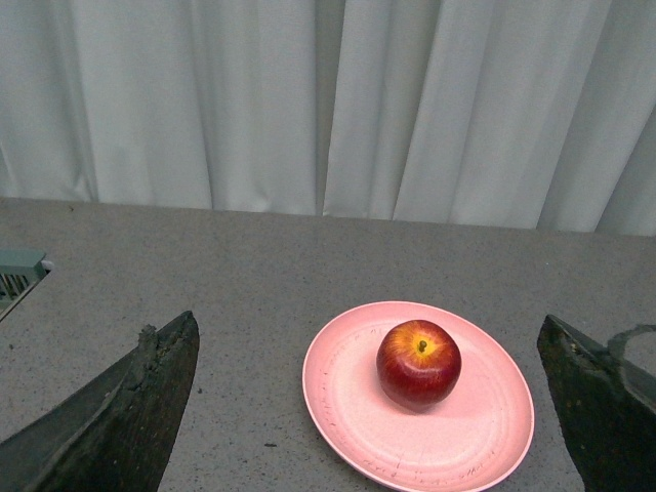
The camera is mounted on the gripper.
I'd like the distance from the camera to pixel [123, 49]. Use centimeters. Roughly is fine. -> That's 60 cm.
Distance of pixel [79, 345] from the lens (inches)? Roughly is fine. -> That's 18 in.
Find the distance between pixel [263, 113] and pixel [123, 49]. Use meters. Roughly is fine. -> My estimate is 0.22 m.
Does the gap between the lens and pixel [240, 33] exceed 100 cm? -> no
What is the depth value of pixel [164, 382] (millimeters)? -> 81 mm or so.
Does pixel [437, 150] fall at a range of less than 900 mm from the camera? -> yes
